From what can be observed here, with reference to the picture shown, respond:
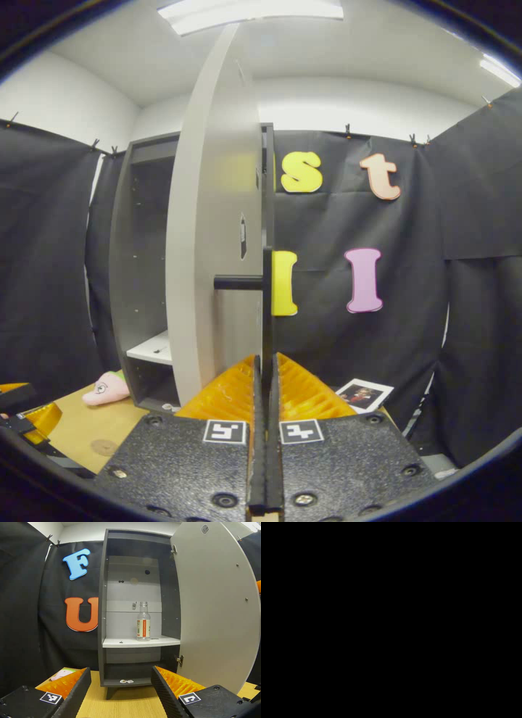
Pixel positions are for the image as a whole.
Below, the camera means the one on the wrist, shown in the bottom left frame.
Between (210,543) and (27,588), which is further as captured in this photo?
(27,588)

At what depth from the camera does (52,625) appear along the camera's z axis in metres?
0.816

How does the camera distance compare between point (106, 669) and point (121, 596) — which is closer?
point (106, 669)

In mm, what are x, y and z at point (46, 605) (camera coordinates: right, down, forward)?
(-668, -123, 798)

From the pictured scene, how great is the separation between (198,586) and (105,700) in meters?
0.667

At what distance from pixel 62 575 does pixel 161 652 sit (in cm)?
102.6

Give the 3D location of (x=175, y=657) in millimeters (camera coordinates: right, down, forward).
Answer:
(218, 210, 544)

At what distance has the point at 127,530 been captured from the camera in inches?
18.65

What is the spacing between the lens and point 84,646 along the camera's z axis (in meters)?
0.850

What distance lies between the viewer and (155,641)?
0.505 metres

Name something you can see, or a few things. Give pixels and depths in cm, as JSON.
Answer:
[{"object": "cabinet", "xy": [103, 602], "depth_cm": 48.4}]

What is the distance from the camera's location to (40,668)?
727mm

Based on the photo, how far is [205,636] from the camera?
1.158 feet

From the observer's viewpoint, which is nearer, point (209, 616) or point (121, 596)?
point (209, 616)

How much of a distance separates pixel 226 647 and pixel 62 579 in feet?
3.755

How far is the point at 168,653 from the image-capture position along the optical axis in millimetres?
623

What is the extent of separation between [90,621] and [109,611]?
0.756 ft

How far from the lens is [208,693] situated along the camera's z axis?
0.221 feet
